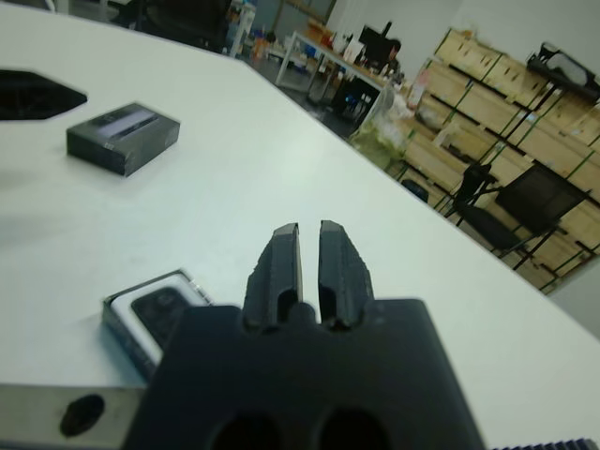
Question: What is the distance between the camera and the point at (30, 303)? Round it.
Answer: About 15 centimetres from the camera.

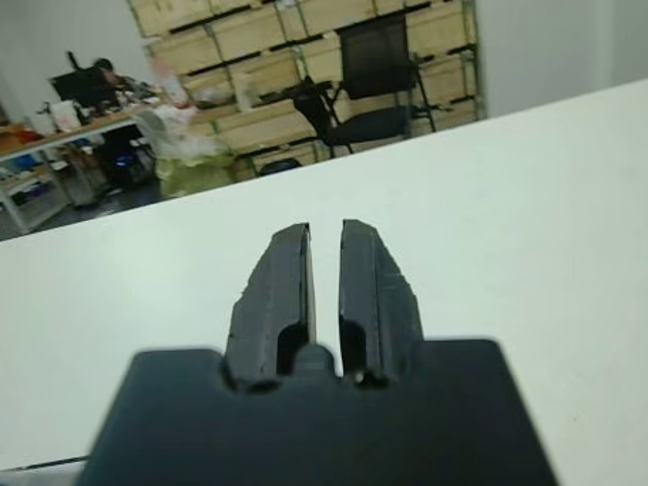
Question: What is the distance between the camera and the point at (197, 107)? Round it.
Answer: About 311 centimetres from the camera.

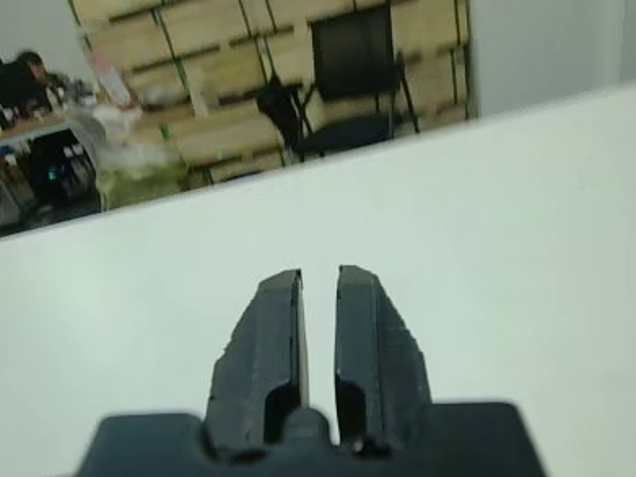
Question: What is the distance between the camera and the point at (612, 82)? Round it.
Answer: About 259 centimetres from the camera.

